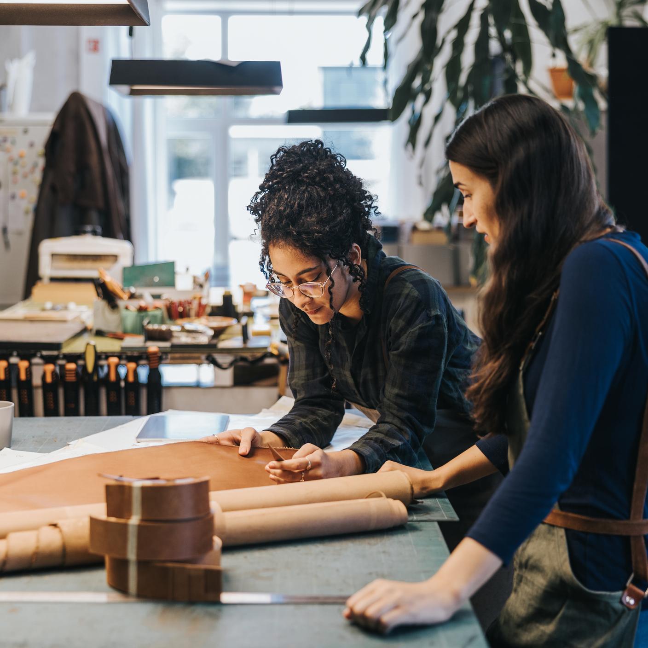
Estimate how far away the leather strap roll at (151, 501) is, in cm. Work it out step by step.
Endpoints: (105, 498), (209, 500)
Real size: about 13.9 cm
Size in the image = sqrt((209 - 105)^2 + (500 - 498)^2) = 104 px
Focal length: about 750 px
Depth = focal length * real size / size in the image = 750 * 13.9 / 104 = 100.2 cm
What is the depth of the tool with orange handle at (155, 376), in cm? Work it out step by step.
Endpoints: (154, 346), (154, 413)
Real size: about 22.6 cm
Size in the image = 413 - 346 = 67 px
Depth = focal length * real size / size in the image = 750 * 22.6 / 67 = 253.0 cm
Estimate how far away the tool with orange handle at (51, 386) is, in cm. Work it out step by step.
Endpoints: (49, 362), (50, 416)
Real size: about 17.9 cm
Size in the image = sqrt((50 - 49)^2 + (416 - 362)^2) = 54 px
Depth = focal length * real size / size in the image = 750 * 17.9 / 54 = 248.6 cm
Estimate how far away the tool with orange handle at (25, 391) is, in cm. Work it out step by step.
Endpoints: (23, 358), (26, 417)
Real size: about 19.8 cm
Size in the image = sqrt((26 - 23)^2 + (417 - 358)^2) = 59 px
Depth = focal length * real size / size in the image = 750 * 19.8 / 59 = 251.7 cm
